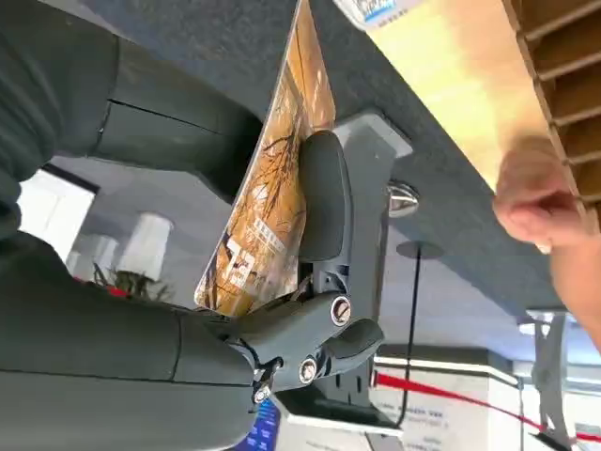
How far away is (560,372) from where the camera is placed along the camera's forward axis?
114.52 inches

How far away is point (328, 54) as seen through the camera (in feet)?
4.089

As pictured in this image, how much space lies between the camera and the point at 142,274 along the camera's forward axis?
2652mm

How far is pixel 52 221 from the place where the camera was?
2.456m

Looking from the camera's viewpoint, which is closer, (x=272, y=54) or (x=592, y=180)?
(x=592, y=180)

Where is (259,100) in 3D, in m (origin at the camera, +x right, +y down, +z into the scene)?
(-0.152, -0.465, 1.509)

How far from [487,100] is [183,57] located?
1.250 metres

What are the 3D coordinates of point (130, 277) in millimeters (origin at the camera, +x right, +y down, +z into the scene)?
(-1109, 341, 2645)

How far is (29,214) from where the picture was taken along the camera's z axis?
2393 millimetres

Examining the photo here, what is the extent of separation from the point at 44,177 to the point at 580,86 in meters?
2.784

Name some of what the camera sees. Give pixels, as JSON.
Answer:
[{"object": "orange picture card", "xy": [268, 193]}]

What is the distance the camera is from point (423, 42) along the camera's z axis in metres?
0.298

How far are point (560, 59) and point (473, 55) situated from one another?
11.9 cm

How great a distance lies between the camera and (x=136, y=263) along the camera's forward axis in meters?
2.667

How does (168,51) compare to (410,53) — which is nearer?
(410,53)

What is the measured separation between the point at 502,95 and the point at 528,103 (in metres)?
0.023

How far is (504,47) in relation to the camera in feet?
0.948
